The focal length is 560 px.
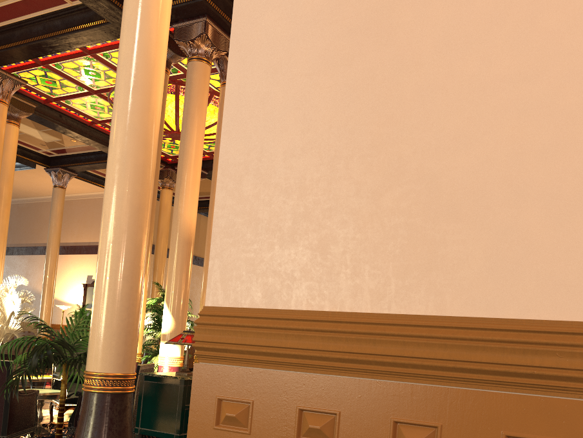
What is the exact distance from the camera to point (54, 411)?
26.2ft

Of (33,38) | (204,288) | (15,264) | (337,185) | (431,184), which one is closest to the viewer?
(431,184)

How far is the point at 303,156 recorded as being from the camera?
1.94 m

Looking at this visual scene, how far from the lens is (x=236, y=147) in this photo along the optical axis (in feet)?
6.86

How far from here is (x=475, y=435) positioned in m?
1.43

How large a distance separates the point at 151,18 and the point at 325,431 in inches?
150

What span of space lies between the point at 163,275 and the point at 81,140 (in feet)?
13.3

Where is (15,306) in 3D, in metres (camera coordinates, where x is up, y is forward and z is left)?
(-1.82, 11.78, 5.64)

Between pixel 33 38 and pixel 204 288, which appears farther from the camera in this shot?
pixel 33 38

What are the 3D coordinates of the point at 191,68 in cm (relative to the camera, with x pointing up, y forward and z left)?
(220, 904, 151)

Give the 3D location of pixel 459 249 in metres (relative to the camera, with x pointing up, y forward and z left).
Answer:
(-0.09, 1.61, -0.49)

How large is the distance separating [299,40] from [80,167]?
16422 millimetres

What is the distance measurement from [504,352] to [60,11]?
32.9 feet

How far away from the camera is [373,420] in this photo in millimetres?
1584

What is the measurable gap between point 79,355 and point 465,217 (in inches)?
150

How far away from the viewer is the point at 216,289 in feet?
6.54

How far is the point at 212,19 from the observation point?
8.99 m

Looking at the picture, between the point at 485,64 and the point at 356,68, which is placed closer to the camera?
the point at 485,64

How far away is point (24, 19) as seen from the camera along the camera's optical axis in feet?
33.4

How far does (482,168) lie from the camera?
163 centimetres

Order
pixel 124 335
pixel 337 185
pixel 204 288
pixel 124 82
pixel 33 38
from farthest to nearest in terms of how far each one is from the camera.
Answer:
pixel 33 38, pixel 204 288, pixel 124 82, pixel 124 335, pixel 337 185

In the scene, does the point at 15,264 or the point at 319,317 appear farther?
the point at 15,264

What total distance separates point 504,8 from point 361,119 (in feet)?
1.66
